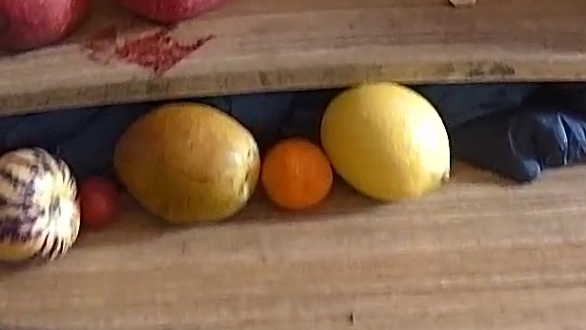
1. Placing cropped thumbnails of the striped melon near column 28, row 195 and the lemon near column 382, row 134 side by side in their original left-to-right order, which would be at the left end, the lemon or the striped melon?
The striped melon
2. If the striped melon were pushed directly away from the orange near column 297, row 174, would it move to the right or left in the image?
Left
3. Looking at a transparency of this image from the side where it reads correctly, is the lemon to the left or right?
Right
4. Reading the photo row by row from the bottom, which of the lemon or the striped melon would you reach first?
The striped melon
